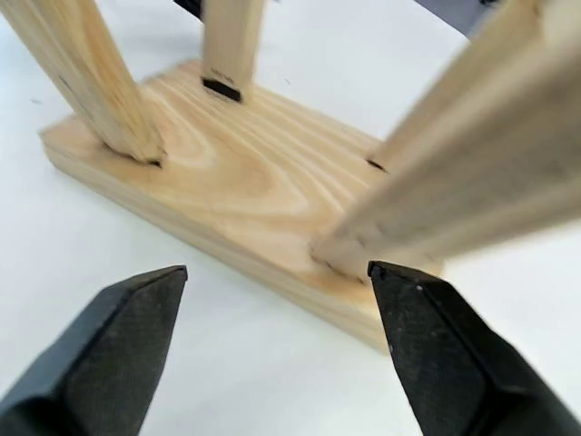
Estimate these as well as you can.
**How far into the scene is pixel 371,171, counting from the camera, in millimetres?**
203 millimetres, roughly.

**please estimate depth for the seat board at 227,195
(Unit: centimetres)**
16.4 centimetres from the camera.

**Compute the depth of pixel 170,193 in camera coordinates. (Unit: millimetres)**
Somewhere near 157 millimetres.

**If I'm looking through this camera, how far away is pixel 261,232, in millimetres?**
It's about 153 millimetres away.

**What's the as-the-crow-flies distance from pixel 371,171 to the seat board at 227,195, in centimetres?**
Roughly 10.9 centimetres.

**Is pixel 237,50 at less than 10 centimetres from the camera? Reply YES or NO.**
NO

